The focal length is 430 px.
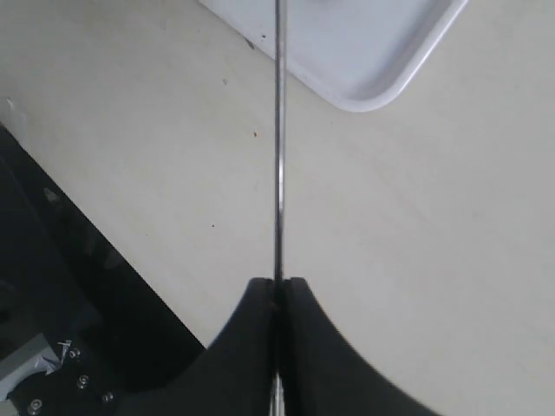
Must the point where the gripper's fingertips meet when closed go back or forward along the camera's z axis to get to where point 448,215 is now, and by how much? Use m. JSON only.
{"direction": "forward", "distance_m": 0.113}

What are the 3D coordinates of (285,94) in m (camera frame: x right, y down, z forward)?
(0.006, -0.063, 0.278)

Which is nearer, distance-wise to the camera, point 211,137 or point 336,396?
point 336,396

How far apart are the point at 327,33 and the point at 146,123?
167 millimetres

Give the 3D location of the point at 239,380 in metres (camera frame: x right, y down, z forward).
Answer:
(-0.006, 0.031, 0.070)

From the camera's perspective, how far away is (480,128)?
0.220 metres

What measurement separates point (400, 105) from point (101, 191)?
0.897 ft

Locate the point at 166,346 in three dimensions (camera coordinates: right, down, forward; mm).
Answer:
(-107, 150, 420)

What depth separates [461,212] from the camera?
0.752ft

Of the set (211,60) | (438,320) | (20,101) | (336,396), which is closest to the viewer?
(336,396)

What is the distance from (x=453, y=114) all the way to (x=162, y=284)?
258 mm

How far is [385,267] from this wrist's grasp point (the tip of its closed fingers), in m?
0.150

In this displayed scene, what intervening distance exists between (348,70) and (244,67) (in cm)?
7.7

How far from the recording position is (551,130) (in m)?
0.205

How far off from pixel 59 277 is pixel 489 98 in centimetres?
47.4

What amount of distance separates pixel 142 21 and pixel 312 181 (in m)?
0.191

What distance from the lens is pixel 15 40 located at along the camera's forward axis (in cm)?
43.1

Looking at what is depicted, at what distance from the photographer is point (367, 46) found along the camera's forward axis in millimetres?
246

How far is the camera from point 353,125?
0.256 metres

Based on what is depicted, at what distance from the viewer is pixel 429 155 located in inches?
9.24

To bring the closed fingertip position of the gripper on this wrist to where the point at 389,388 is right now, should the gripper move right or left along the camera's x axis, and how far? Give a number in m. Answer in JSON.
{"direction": "right", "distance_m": 0.018}

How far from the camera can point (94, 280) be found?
0.500 metres

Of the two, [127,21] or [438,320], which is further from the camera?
[127,21]

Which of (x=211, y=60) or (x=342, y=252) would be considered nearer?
(x=342, y=252)

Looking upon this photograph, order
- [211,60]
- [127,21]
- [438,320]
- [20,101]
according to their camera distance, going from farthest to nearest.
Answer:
[20,101], [127,21], [211,60], [438,320]

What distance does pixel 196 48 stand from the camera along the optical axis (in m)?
0.312

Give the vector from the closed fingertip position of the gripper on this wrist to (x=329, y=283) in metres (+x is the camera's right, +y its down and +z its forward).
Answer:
(0.035, 0.027, 0.155)
